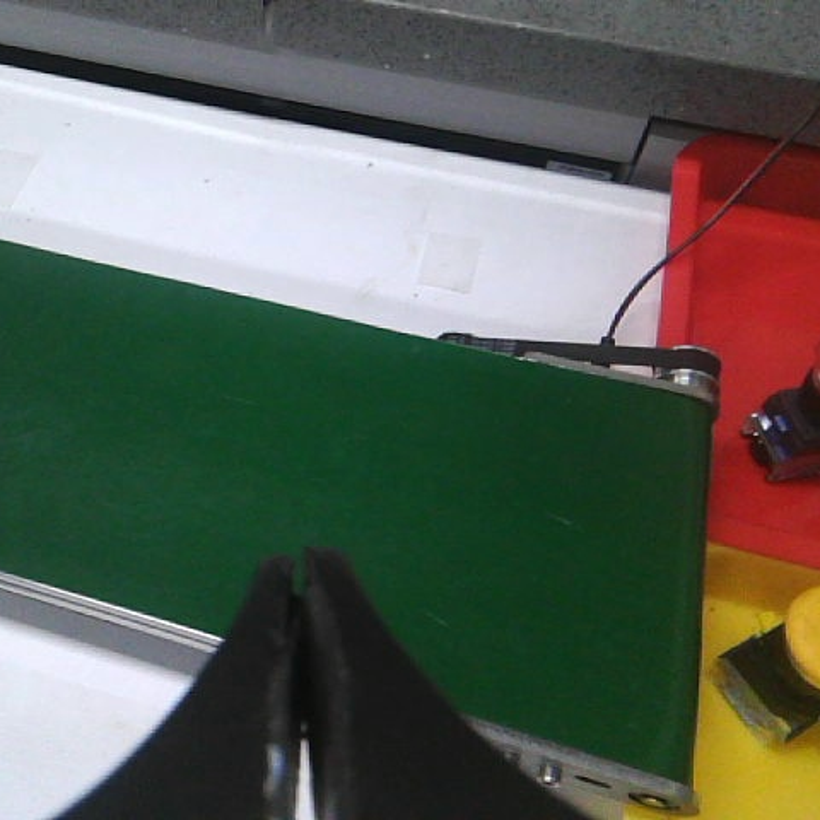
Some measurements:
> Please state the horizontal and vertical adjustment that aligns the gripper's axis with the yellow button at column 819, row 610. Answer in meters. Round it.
0.18 meters to the right; 0.10 meters down
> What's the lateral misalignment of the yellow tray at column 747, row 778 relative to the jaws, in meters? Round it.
0.17 meters to the right
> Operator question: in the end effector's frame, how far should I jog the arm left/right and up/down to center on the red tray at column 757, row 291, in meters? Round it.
0.25 meters to the right; 0.04 meters down
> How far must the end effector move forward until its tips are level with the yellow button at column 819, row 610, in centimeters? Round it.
Approximately 14 centimeters
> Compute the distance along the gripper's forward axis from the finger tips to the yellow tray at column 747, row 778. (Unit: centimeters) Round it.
Approximately 15 centimeters
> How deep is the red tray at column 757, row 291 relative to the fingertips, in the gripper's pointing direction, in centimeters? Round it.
Approximately 34 centimeters
